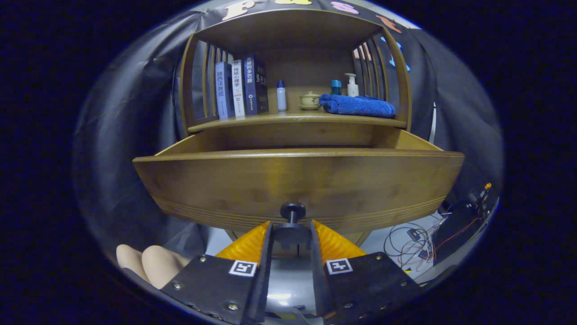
the surface at (227,226) z distance from camera: 0.166 meters.
the surface at (200,215) depth value: 0.166 meters.
range the surface at (370,115) to the surface at (192,118): 0.447 meters.
camera depth of the surface at (408,187): 0.129 meters.
